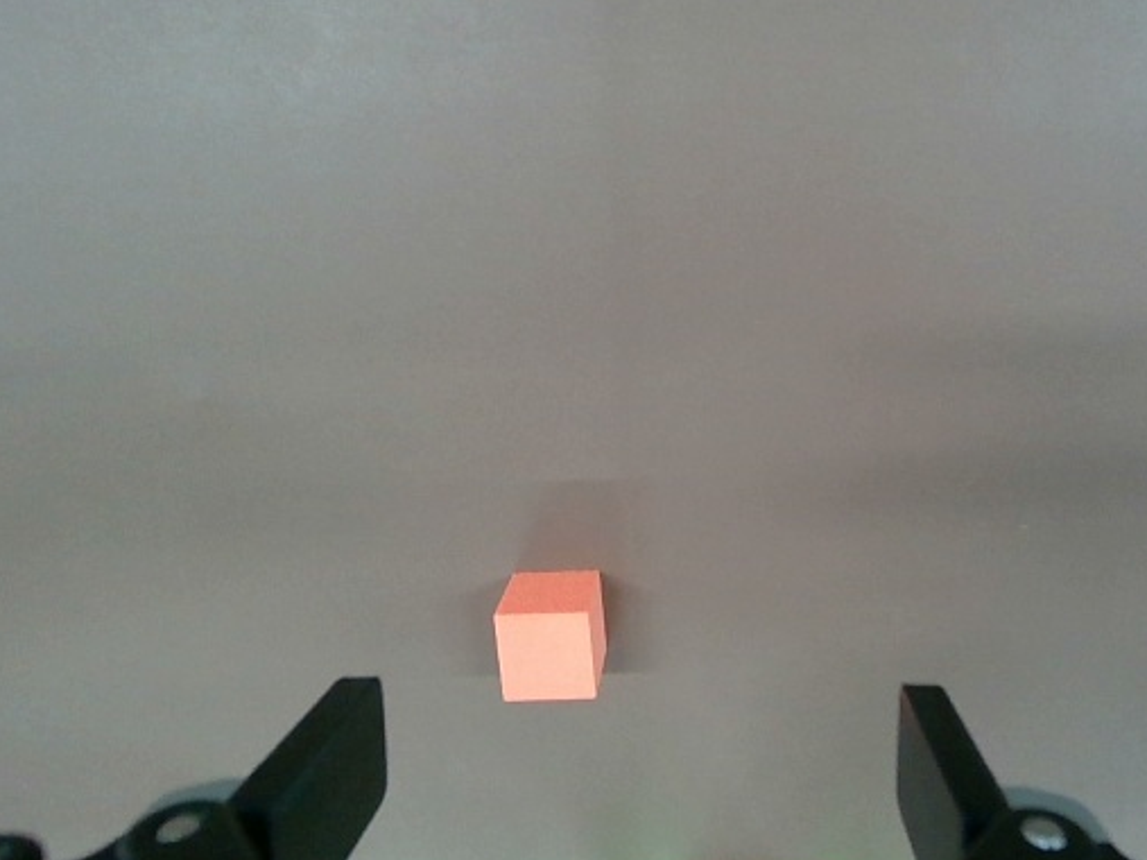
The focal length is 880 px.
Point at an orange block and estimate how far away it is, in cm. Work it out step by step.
Pixel: (548, 616)
Edge pixels: (549, 571), (549, 700)
Size in pixels = 700 - 571 = 129 px
Physical size ≈ 8.4 cm
Depth = focal length * physical size / size in pixels = 880 * 8.4 / 129 = 57.3 cm
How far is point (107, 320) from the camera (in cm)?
55.8
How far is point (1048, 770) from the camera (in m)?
0.654
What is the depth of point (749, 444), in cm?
58.3
